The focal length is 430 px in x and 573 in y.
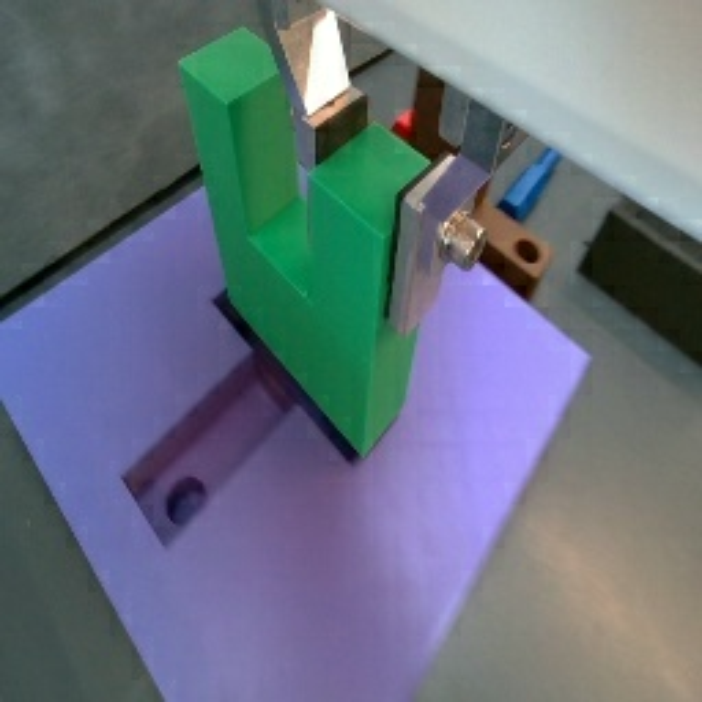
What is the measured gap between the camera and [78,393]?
0.665 ft

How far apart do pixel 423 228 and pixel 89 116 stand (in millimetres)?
307

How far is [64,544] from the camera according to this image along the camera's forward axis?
22.2cm

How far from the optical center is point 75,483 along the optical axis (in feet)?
0.601

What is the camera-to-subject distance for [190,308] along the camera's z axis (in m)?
0.232

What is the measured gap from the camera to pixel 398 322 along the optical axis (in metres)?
0.132

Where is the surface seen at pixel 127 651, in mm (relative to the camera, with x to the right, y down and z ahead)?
(-103, 107, 203)

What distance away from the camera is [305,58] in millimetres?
120

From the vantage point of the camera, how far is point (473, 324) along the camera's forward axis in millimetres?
241

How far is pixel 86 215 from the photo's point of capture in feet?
1.022

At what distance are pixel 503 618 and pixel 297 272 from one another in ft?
0.564

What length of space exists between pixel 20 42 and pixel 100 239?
0.339ft

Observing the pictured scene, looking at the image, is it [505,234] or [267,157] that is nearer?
[267,157]

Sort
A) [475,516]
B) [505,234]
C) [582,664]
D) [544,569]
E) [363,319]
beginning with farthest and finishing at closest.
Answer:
[505,234] → [544,569] → [582,664] → [475,516] → [363,319]

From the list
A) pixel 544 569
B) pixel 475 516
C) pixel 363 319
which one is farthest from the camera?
pixel 544 569

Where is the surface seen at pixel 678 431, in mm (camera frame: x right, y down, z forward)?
(225, 39, 284)

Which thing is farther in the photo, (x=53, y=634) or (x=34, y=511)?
(x=34, y=511)

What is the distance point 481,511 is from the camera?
192 mm

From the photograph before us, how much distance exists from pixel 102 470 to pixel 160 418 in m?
0.029

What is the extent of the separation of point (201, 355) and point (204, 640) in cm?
10.2

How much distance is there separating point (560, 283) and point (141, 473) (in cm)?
31.4

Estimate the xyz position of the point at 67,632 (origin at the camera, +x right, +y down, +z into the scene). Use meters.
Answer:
(-0.133, 0.100, 0.204)

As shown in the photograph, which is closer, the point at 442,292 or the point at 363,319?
the point at 363,319
